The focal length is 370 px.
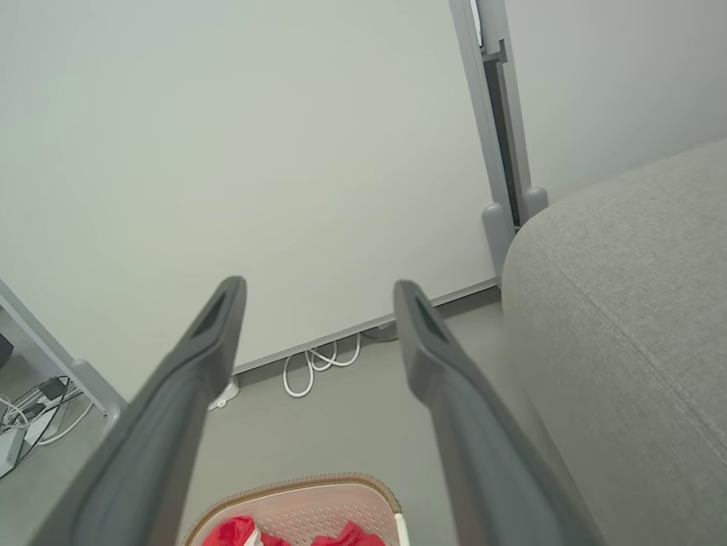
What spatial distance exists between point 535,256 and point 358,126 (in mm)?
357

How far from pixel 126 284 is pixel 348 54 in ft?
1.955

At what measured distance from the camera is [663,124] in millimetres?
678

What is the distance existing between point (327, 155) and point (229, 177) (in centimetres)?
17.4

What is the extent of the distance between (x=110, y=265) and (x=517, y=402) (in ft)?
2.570

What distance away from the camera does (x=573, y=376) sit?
331mm

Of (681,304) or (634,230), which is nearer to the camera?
(681,304)

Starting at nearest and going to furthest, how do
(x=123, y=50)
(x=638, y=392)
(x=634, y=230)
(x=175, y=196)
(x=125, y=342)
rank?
(x=638, y=392), (x=634, y=230), (x=123, y=50), (x=175, y=196), (x=125, y=342)

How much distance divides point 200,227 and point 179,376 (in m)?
0.659

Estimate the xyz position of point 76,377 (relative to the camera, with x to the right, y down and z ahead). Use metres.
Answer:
(-0.665, 0.243, 0.781)

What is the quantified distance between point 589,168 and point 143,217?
81.9cm

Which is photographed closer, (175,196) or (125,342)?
(175,196)

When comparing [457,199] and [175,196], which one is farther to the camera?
[457,199]

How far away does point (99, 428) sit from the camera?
3.093ft

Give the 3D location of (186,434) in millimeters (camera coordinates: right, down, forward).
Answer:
(-32, 30, 65)

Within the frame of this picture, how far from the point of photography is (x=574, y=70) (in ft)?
2.016

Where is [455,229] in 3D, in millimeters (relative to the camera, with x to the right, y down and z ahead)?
(174, -84, 734)

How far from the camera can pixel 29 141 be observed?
547mm

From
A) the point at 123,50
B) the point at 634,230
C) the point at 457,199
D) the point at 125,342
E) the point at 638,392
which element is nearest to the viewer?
the point at 638,392

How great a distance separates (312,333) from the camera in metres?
0.817

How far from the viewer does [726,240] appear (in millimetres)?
289

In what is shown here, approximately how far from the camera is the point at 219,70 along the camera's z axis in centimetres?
54.3

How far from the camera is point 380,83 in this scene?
58.7cm
